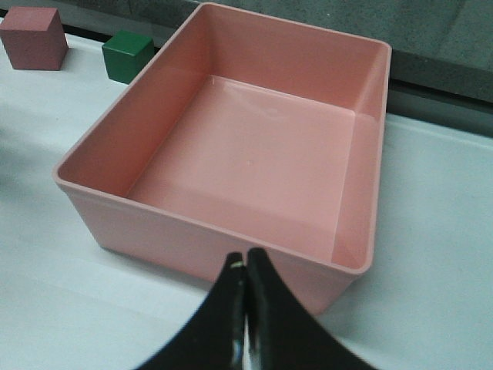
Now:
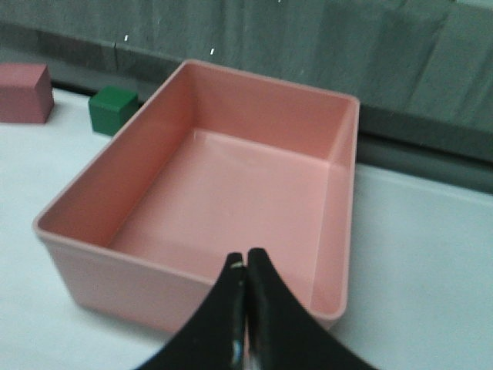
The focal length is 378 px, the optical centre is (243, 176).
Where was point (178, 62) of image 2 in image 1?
[194, 4]
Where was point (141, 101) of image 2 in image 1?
[157, 46]
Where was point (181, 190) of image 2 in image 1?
[200, 141]
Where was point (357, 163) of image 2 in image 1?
[388, 112]
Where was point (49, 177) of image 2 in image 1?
[67, 126]
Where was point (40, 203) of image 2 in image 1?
[59, 152]
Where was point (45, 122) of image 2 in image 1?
[59, 68]
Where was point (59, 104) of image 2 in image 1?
[73, 49]
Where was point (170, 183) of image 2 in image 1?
[189, 133]
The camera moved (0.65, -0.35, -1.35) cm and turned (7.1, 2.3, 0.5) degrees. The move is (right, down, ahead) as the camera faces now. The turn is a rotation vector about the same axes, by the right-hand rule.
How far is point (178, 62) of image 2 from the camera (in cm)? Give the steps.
Same point in image 1: (194, 4)
Lens distortion: small
Corrected for the turn = (194, 4) rotated by (-7.1, -2.3, -0.5) degrees = (180, 57)
Disparity in y = 57 - 62 = -5 px, too small to triangulate
Estimated depth: about 52.4 cm
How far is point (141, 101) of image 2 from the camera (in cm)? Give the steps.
Same point in image 1: (157, 46)
Lens distortion: small
Corrected for the turn = (157, 46) rotated by (-7.1, -2.3, -0.5) degrees = (143, 96)
Disparity in y = 96 - 101 = -5 px, too small to triangulate
Estimated depth: about 59.1 cm
